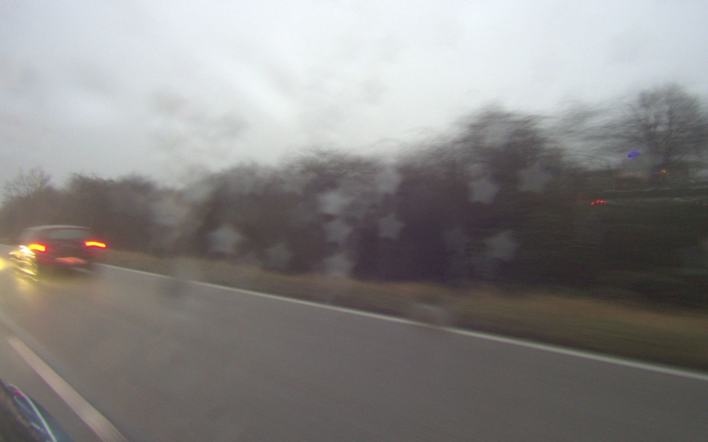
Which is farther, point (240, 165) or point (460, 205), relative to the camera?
point (240, 165)

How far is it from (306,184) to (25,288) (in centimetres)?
936

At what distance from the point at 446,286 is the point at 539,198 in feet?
13.1

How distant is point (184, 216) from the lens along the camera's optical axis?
22.3 metres

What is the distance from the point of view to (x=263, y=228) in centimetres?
1683

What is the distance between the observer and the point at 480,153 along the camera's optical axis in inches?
557

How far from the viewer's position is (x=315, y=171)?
56.1 feet

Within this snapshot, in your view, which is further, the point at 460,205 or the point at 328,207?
the point at 328,207

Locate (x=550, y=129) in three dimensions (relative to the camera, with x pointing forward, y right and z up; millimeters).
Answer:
(12000, 5886, 2674)

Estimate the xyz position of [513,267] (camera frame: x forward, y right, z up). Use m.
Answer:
(9.00, 3.57, -1.01)

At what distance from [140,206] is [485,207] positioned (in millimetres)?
24215

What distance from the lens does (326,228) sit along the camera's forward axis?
46.2ft

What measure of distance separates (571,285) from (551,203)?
1.92m

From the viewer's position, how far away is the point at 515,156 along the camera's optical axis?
11038 mm

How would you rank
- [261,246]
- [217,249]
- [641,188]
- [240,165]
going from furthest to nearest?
[240,165], [217,249], [261,246], [641,188]

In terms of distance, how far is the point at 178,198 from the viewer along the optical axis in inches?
988

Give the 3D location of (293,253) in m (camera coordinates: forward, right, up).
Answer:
(15.01, -2.19, -1.16)

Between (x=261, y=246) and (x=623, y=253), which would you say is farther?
(x=261, y=246)

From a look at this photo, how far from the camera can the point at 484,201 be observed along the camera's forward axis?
1036 cm

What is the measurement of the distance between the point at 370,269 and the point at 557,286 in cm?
509

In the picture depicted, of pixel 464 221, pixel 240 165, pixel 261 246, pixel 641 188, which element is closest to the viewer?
pixel 641 188

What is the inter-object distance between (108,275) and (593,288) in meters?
11.2

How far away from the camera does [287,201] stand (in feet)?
52.7
